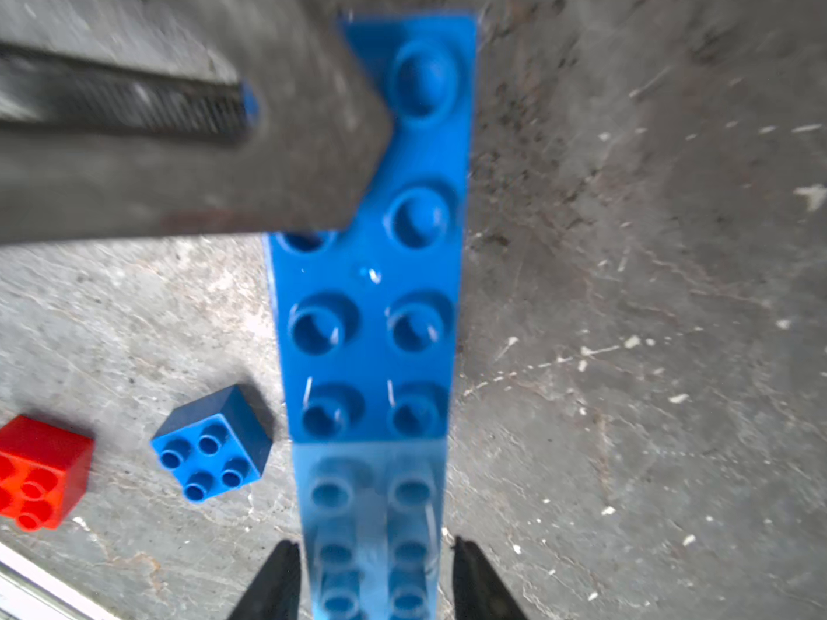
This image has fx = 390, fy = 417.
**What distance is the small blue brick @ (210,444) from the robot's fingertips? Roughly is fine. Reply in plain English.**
Distance from the fingertips to the small blue brick @ (210,444): 84 millimeters.

